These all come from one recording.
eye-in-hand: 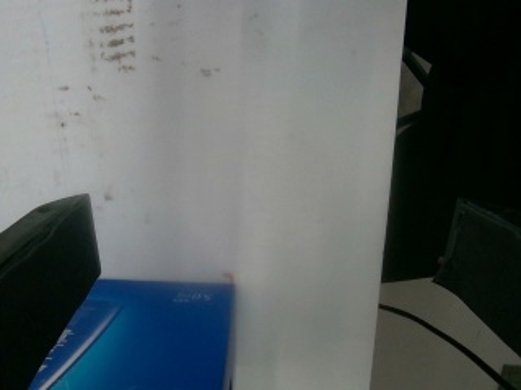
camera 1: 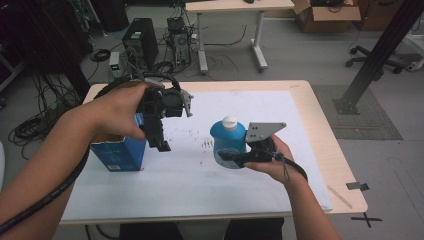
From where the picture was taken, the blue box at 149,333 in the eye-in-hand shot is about 25.7 cm away.
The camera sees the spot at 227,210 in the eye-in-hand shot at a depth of 32.6 cm.
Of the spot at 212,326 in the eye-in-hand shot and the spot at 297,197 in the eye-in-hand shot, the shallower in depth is the spot at 212,326 in the eye-in-hand shot.
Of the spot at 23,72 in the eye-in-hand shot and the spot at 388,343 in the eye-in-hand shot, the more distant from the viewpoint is the spot at 388,343 in the eye-in-hand shot.
